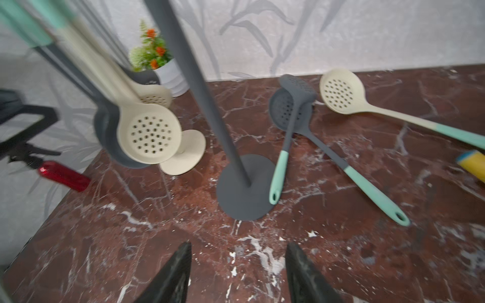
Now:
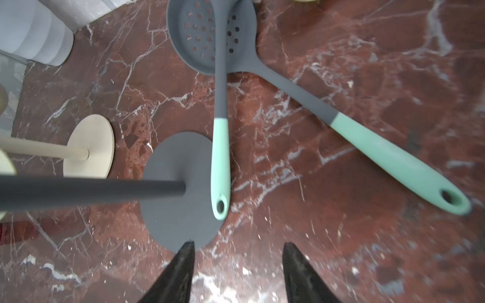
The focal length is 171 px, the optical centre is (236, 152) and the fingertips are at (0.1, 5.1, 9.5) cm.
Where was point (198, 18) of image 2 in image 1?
[282, 103]
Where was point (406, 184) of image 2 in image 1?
[379, 207]
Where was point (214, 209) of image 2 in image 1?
[270, 197]
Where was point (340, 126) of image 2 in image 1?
[349, 172]
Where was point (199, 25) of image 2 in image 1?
[282, 106]
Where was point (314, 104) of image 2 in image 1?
[337, 159]
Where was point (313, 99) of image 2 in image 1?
[337, 157]
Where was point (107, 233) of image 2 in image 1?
[183, 200]
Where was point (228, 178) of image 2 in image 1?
[282, 183]
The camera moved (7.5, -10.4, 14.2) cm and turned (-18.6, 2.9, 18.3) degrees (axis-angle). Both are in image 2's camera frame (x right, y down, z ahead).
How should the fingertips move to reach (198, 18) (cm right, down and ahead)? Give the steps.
In image 1: (282, 103)
Lens distortion: small
Without the rotation = (282, 103) rotated by (18.6, -2.9, -18.3) degrees = (250, 22)
Shift in x = 250 - 198 = 52 px
Pixels from centre = 250 - 236 = 14 px
Depth = (focal length × move right - pixels from centre × move ahead) / shift = (171 × 7.5 - 14 × 14.2) / 52 = (1282.5 - 198.8) / 52 = 1083.7 / 52 = 20.8 cm
Right of the camera ≈ -4.7 cm
Down from the camera ≈ -15.2 cm
Offset = (right, down, depth) - fingertips = (-4.7, -15.2, 20.8) - (0.1, 5.1, 9.5) = (-4.8, -20.3, 11.3) cm
Would closing now pinch that exact spot? no
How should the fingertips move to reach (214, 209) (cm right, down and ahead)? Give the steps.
In image 1: (270, 197)
Lens distortion: small
Without the rotation = (270, 197) rotated by (18.6, -2.9, -18.3) degrees = (264, 130)
Shift in y = 130 - 209 = -79 px
Pixels from centre = 130 - 152 = -22 px
Depth = (focal length × move down - pixels from centre × move ahead) / shift = (171 × (-10.4) - (-22) × 14.2) / (-79) = (-1778.4 - (-312.4)) / (-79) = -1466 / (-79) = 18.6 cm
Right of the camera ≈ -2.5 cm
Down from the camera ≈ 5.8 cm
Offset = (right, down, depth) - fingertips = (-2.5, 5.8, 18.6) - (0.1, 5.1, 9.5) = (-2.6, 0.7, 9.1) cm
Would closing now pinch that exact spot? no
